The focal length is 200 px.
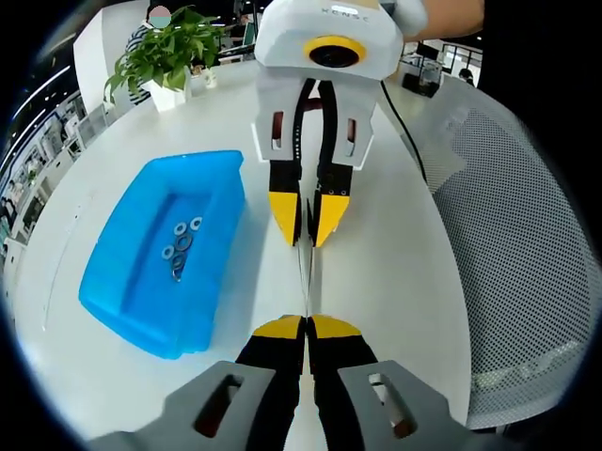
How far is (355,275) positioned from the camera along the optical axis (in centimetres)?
15.1

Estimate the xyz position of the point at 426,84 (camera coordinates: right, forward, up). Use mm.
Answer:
(2896, 3130, 3386)

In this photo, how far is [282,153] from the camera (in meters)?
0.13

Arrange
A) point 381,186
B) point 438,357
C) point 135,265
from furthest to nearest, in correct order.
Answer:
point 381,186 > point 135,265 > point 438,357

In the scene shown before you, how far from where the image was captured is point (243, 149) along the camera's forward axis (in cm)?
25.6

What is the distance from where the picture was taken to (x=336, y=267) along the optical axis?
0.15m

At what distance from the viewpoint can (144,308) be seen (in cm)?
12.0

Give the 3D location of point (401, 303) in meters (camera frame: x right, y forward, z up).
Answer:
(0.076, 0.135, -0.061)

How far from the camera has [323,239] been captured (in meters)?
0.15

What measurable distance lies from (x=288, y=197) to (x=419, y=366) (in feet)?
0.53

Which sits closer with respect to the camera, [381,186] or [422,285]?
[422,285]

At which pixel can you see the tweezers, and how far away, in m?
(306, 272), 0.152 m

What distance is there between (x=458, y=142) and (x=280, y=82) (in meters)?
0.26

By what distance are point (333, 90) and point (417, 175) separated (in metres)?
0.18

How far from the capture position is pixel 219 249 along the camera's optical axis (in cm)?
14.1

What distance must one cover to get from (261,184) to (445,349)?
9.54 inches

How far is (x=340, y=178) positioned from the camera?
0.13 metres
